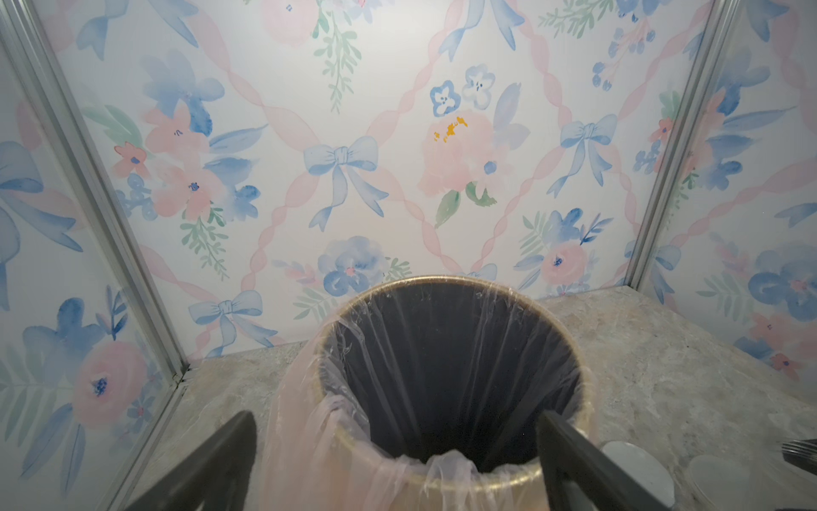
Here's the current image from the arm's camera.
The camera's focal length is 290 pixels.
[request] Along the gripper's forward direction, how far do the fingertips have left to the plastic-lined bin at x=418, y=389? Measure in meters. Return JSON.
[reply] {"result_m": 0.180}
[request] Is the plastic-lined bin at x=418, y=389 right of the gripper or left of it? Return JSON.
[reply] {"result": "right"}
